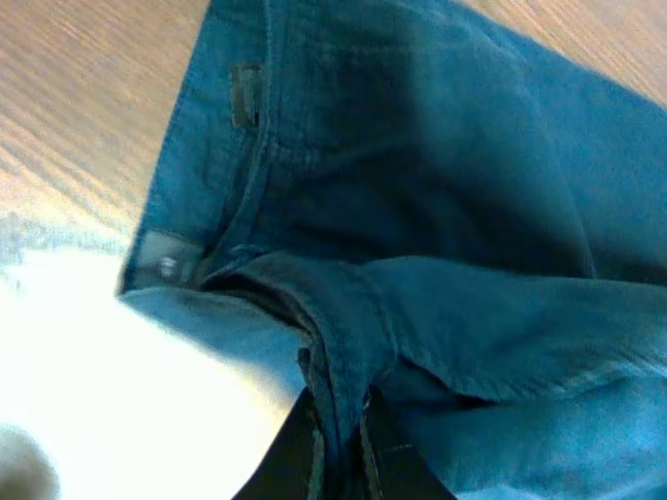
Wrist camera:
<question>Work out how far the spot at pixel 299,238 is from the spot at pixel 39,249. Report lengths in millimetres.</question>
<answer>136 millimetres</answer>
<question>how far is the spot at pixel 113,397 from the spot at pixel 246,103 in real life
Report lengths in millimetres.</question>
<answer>180 millimetres</answer>
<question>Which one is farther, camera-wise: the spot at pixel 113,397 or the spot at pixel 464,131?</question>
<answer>the spot at pixel 464,131</answer>
